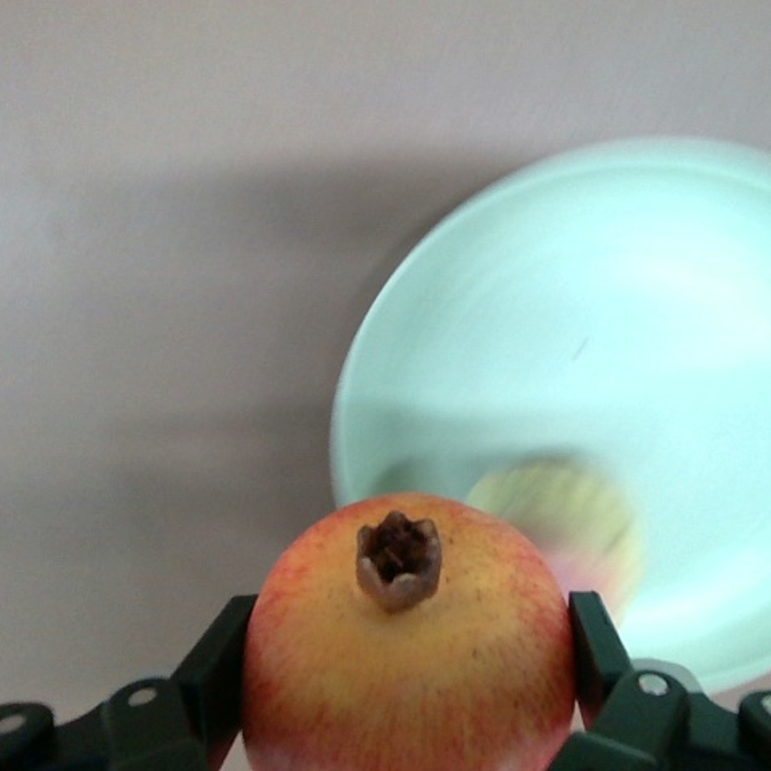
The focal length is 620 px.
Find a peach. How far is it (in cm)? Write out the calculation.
Pixel: (569, 514)
Endpoints: (511, 466), (638, 578)
Apparent size = √((638 - 511)² + (578 - 466)²) = 169 px
True size ≈ 7.7 cm
Depth = focal length · true size / apparent size = 620 · 7.7 / 169 = 28.2 cm
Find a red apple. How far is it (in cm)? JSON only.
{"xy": [408, 641], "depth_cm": 11.5}
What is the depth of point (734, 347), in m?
0.243
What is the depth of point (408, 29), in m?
0.220
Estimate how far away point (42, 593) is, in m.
0.308
